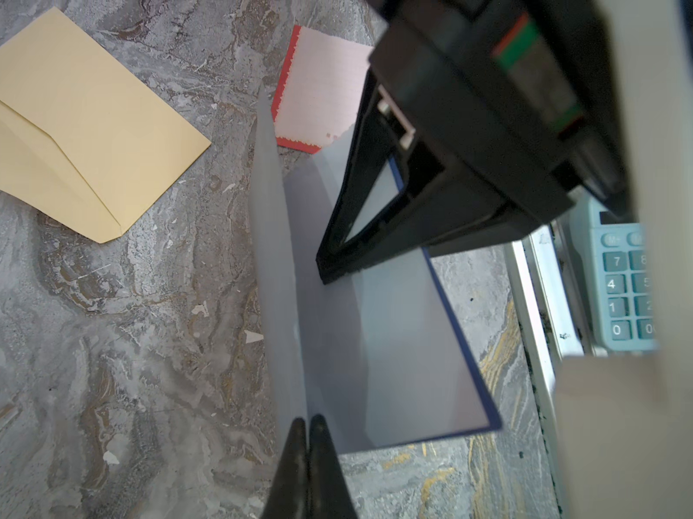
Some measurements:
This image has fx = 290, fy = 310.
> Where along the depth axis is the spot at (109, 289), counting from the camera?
Maybe 216 millimeters.
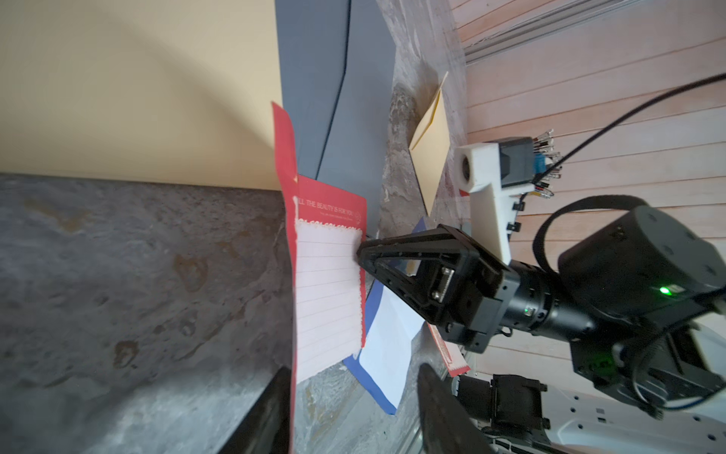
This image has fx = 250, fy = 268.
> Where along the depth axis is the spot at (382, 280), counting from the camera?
Maybe 205 millimeters.
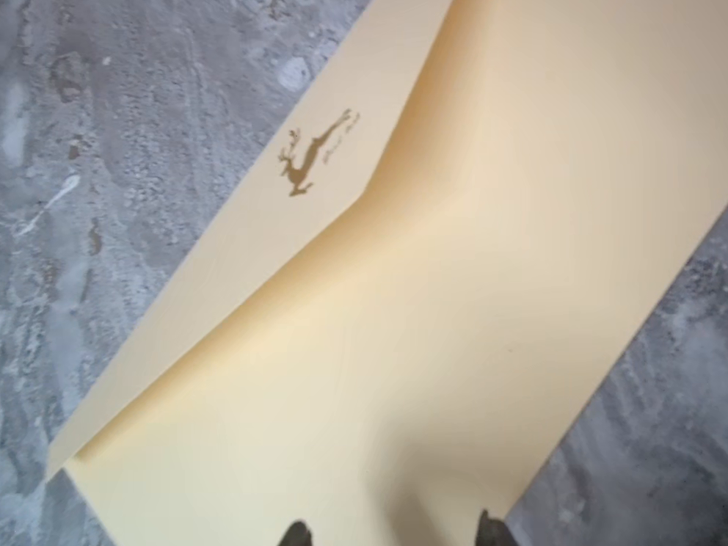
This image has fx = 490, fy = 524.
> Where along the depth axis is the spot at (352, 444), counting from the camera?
Maybe 122 millimeters.
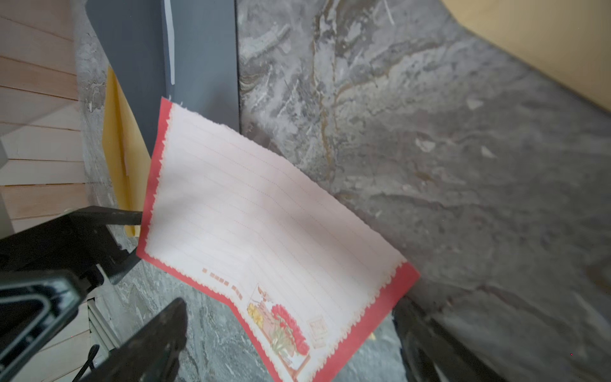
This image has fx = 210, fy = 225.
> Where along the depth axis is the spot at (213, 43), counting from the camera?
Maybe 164 millimeters.
